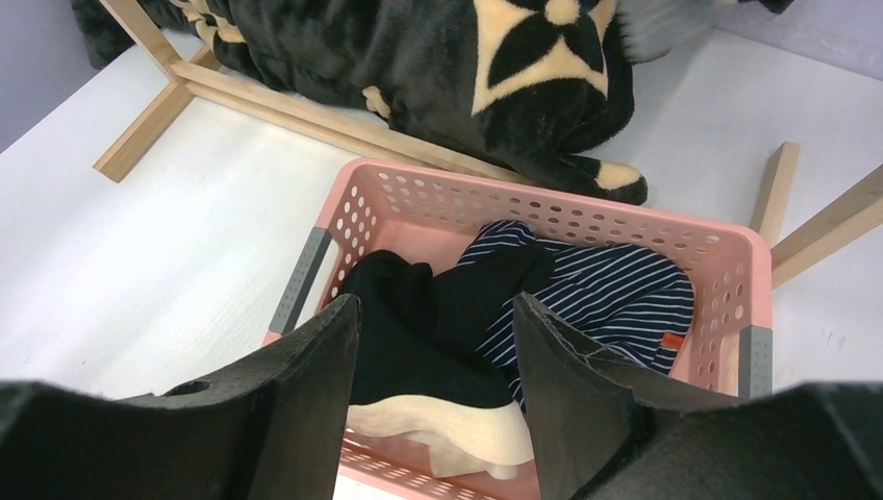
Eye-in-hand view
**Question:** Is the straight-line distance between the gripper's fingertips and the navy striped underwear at column 614, row 297 at most 6.2 inches? Answer yes or no.
**Answer:** No

**Question:** gripper needs to avoid the pink basket at column 562, row 202 — move left or right?
**Answer:** left

**Question:** Determine whether the gripper lies to the right or left of the black underwear at column 406, row 355 in image coordinates.
**Answer:** right

**Question:** To get the black underwear at column 406, row 355 to the pink basket at column 562, row 202, which way does it have to go in the frame: down or up?
**Answer:** up

